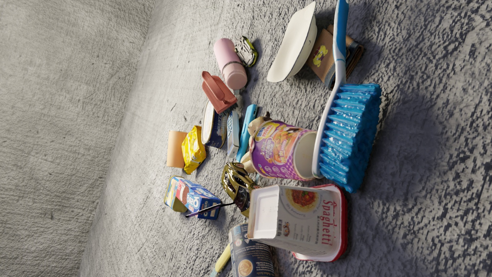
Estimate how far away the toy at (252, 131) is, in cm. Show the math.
Opposite edges: (268, 111), (248, 173)
Actual size ~ 14.0 cm
Apparent size = sqrt((268 - 248)**2 + (173 - 111)**2) = 65 px
Focal length ~ 350 px
Depth = focal length * actual size / apparent size = 350 * 14.0 / 65 = 75.4 cm
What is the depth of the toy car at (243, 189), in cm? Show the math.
Opposite edges: (227, 162), (248, 217)
Actual size ~ 12.3 cm
Apparent size = sqrt((248 - 227)**2 + (217 - 162)**2) = 59 px
Depth = focal length * actual size / apparent size = 350 * 12.3 / 59 = 73.0 cm
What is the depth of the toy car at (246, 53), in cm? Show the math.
Opposite edges: (240, 39), (255, 63)
Actual size ~ 7.8 cm
Apparent size = sqrt((255 - 240)**2 + (63 - 39)**2) = 28 px
Depth = focal length * actual size / apparent size = 350 * 7.8 / 28 = 97.5 cm
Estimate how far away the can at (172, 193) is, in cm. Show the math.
Opposite edges: (174, 175), (178, 212)
Actual size ~ 11.6 cm
Apparent size = sqrt((178 - 174)**2 + (212 - 175)**2) = 37 px
Depth = focal length * actual size / apparent size = 350 * 11.6 / 37 = 109.7 cm
